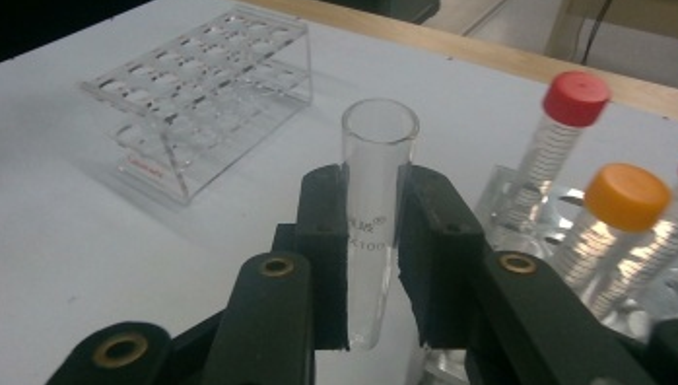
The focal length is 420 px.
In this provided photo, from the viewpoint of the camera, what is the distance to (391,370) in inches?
8.37

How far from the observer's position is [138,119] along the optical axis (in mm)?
259

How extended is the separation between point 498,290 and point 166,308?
218 mm

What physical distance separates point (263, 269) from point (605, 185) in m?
0.108

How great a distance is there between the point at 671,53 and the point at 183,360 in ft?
8.055

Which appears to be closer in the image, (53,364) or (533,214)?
(533,214)

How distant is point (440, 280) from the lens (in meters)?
0.081

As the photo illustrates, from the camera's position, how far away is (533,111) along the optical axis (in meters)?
0.374

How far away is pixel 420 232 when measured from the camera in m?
0.086

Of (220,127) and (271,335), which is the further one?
(220,127)

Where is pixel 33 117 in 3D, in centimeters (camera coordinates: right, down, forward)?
(-27.3, -6.7, 37.8)

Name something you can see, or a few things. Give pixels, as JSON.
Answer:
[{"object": "clear glass tube", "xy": [375, 214]}]

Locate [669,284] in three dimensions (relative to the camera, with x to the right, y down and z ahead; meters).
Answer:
(0.129, 0.036, 0.162)

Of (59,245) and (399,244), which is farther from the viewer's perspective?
(59,245)

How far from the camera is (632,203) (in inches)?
4.76

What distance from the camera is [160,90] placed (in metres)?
0.280

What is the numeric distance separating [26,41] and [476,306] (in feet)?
2.862

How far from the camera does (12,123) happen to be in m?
0.373
